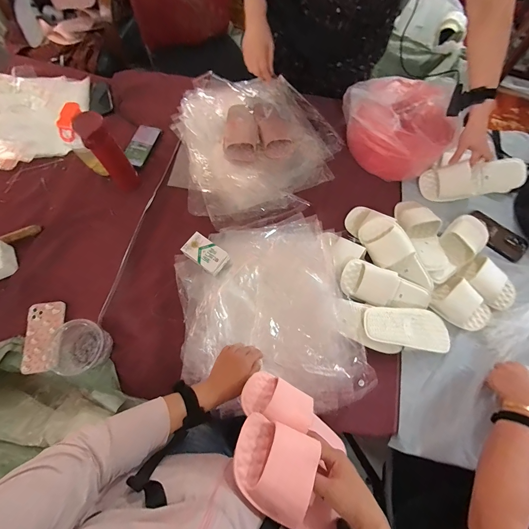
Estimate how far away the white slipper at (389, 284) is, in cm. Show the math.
Edges: (341, 273), (428, 305)
Actual span across the line of sight ≈ 22.7 cm
Span in pixels = √((428 - 341)² + (305 - 273)²) = 93 px
Focal length ≈ 270 px
Distance from the camera = focal length · actual span / span in pixels = 270 · 22.7 / 93 = 65.9 cm
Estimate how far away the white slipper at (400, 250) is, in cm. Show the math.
Edges: (382, 216), (430, 293)
Actual span across the line of sight ≈ 23.0 cm
Span in pixels = √((430 - 382)² + (293 - 216)²) = 91 px
Distance from the camera = focal length · actual span / span in pixels = 270 · 23.0 / 91 = 68.2 cm
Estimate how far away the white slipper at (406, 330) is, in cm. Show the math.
Edges: (363, 320), (448, 334)
Actual span across the line of sight ≈ 20.6 cm
Span in pixels = √((448 - 363)² + (334 - 320)²) = 86 px
Distance from the camera = focal length · actual span / span in pixels = 270 · 20.6 / 86 = 64.7 cm
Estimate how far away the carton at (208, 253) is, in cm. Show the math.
Edges: (187, 240), (223, 267)
Actual span across the line of sight ≈ 11.7 cm
Span in pixels = √((223 - 187)² + (267 - 240)²) = 45 px
Distance from the camera = focal length · actual span / span in pixels = 270 · 11.7 / 45 = 70.2 cm
